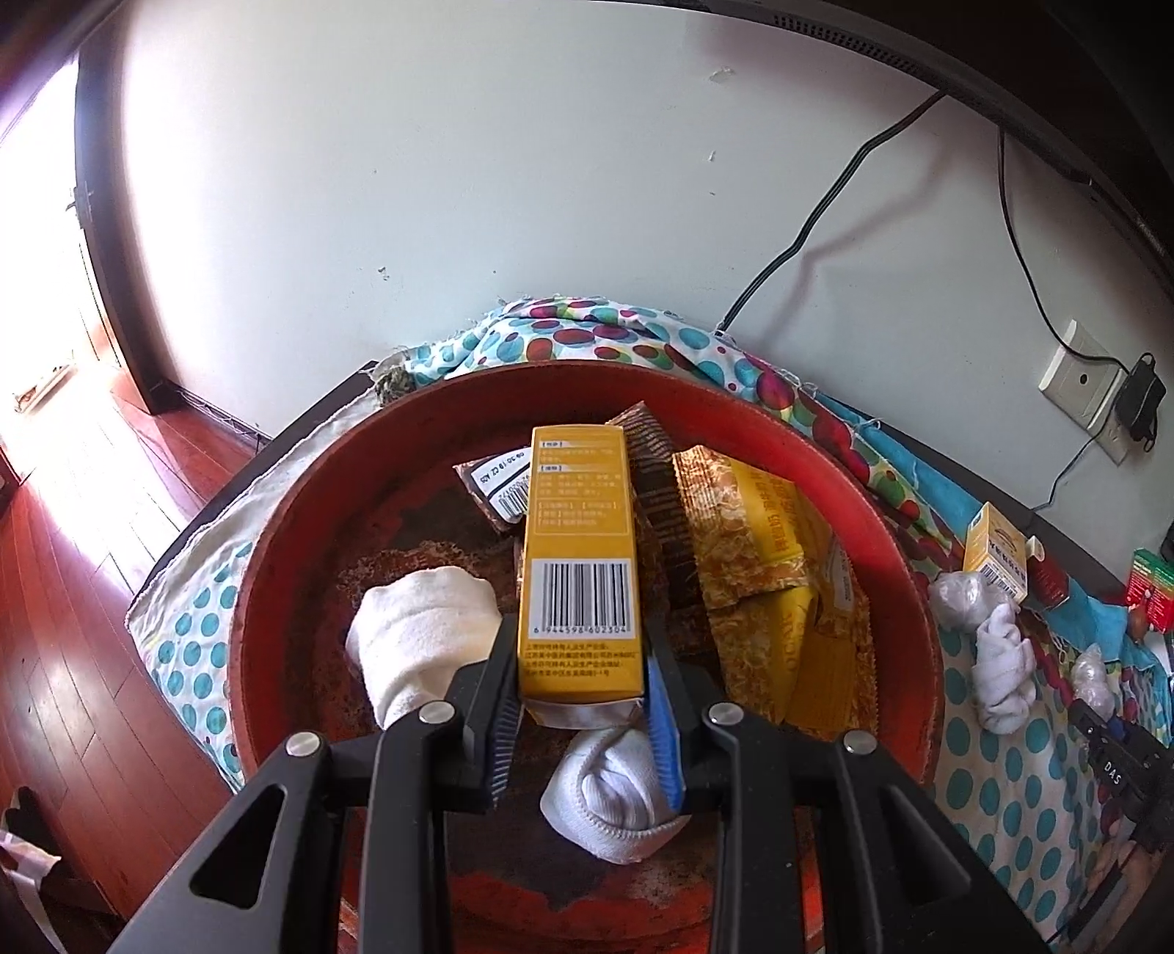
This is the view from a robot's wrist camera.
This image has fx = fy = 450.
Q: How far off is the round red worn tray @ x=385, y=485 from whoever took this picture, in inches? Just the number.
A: 9.3
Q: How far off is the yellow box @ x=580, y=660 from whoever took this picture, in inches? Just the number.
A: 4.1
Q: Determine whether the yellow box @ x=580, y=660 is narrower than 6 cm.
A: Yes.
